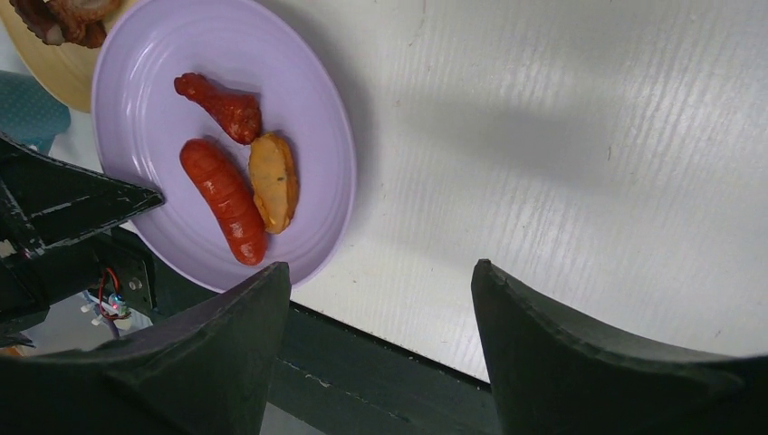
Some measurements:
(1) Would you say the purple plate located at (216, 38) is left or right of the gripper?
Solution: Left
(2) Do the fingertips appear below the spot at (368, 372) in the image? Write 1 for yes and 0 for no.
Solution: 0
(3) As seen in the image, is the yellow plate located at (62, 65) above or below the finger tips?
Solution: Above
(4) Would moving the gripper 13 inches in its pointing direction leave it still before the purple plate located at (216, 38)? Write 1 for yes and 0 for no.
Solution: 0
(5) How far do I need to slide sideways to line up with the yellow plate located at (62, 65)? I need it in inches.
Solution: Left 11.1 inches
